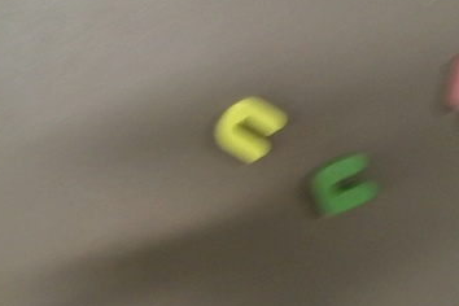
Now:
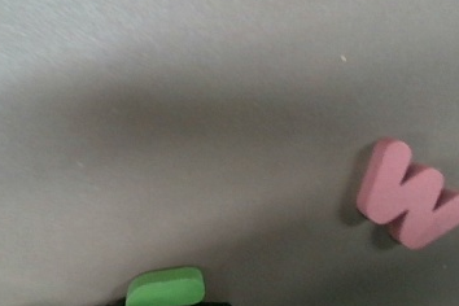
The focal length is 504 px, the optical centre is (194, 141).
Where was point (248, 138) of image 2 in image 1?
[370, 61]
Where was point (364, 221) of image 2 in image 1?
[450, 111]
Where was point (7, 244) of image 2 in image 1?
[222, 143]
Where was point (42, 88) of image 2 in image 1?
[240, 40]
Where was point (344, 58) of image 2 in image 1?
[429, 4]
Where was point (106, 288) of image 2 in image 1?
[285, 168]
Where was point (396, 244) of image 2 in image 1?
out of view
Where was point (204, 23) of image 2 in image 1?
out of view
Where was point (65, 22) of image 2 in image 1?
out of view
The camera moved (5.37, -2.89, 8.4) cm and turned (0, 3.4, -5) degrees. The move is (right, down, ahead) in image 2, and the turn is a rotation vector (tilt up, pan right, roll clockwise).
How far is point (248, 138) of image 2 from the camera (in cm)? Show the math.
Same point in image 1: (370, 61)
Lens distortion: small
Corrected for the turn = (370, 61) rotated by (0, -3.4, 5) degrees = (343, 77)
Disparity in x = 343 − 248 = 95 px
Pixels from centre = 343 − 194 = 149 px
Depth = (focal length × move right − pixels from centre × move ahead) ÷ disparity = (504 × 5.37 − 149 × 8.4) ÷ 95 = (2706.48 − 1251.6) ÷ 95 = 1454.88 ÷ 95 = 15.3 cm
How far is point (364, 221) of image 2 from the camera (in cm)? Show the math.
Same point in image 1: (450, 111)
Lens distortion: small
Corrected for the turn = (450, 111) rotated by (0, -3.4, 5) degrees = (415, 132)
Disparity in y = 132 − 221 = -89 px
Pixels from centre = 132 − 141 = -9 px
Depth = (focal length × move down − pixels from centre × move ahead) ÷ disparity = (504 × (-2.89) − (-9) × 8.4) ÷ (-89) = (-1456.56 − (-75.6)) ÷ (-89) = -1380.96 ÷ (-89) = 15.5 cm
